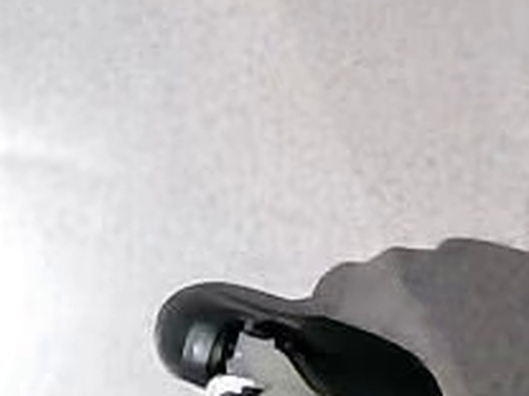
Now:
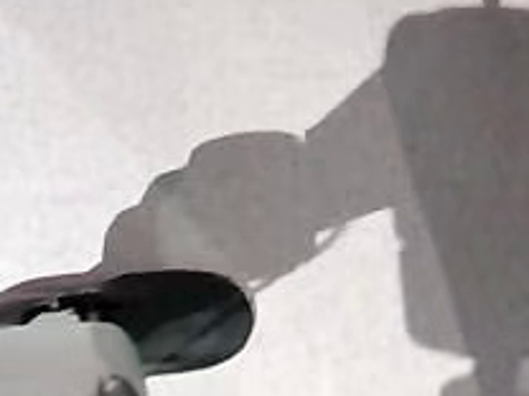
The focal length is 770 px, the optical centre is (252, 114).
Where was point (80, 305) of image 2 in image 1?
[278, 337]
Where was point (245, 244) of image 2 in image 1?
[449, 331]
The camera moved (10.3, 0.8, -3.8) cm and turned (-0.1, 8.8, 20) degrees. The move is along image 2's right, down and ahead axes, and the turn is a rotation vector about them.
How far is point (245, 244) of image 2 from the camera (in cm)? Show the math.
In image 1: (449, 331)
Lens distortion: small
With the camera's turn undone = (449, 331) rotated by (0.1, -8.8, -20) degrees = (388, 265)
Shift in x = 388 − 245 = 143 px
Pixels from centre = 388 − 252 = 136 px
Depth = (focal length × move right − pixels from centre × move ahead) / shift = (770 × 10.3 − 136 × (-3.8)) / 143 = (7931 − (-516.8)) / 143 = 8447.8 / 143 = 59.1 cm
